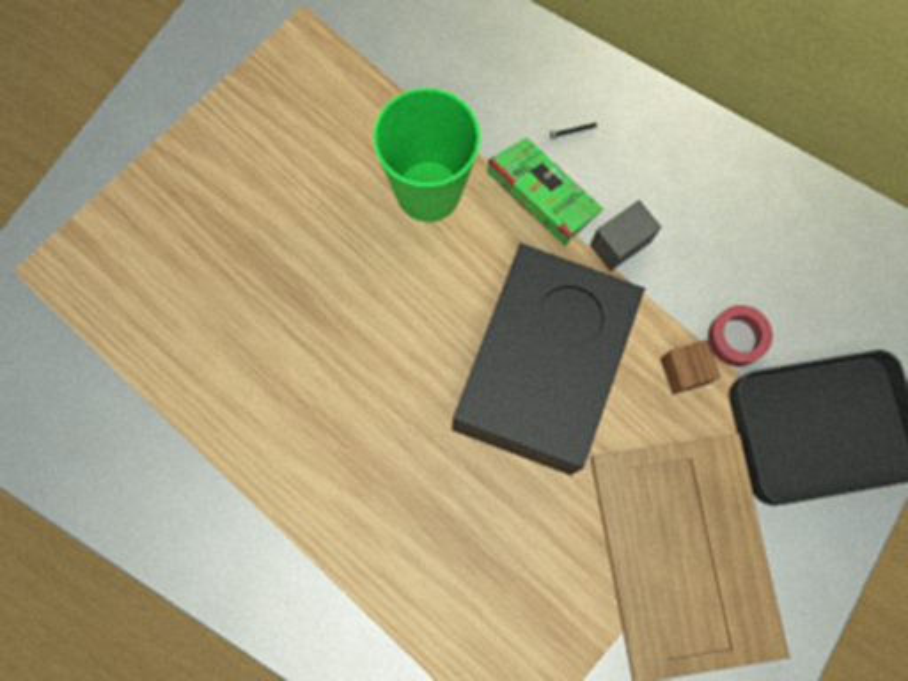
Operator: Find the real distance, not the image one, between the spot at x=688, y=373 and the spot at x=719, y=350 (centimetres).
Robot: about 4.2cm
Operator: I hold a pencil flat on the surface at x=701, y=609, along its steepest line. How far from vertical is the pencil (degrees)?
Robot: about 90 degrees
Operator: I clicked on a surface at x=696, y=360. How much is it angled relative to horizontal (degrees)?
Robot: about 0 degrees
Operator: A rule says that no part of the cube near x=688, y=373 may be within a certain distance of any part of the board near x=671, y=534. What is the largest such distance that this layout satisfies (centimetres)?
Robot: about 4.1cm
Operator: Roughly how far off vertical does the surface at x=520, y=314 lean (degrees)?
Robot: about 90 degrees
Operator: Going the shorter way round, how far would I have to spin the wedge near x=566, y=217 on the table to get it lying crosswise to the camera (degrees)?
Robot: about 46 degrees
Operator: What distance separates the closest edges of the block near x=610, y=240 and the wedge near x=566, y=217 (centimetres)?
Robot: about 1.4cm
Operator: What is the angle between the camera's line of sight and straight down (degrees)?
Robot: about 14 degrees
